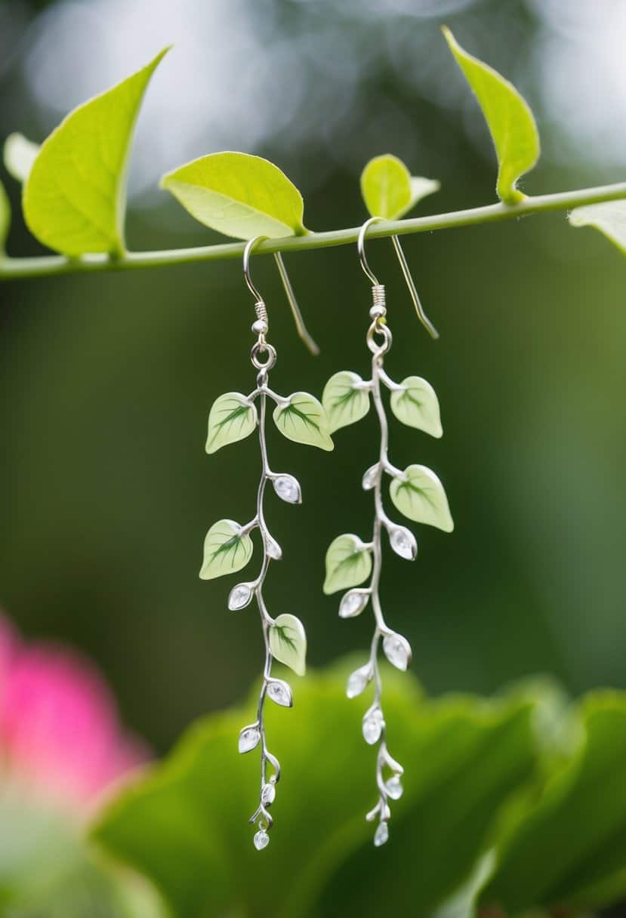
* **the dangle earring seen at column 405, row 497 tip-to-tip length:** 72 mm.
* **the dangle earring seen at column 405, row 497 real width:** 13 mm.
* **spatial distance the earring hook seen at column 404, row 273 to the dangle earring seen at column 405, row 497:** 30 mm.
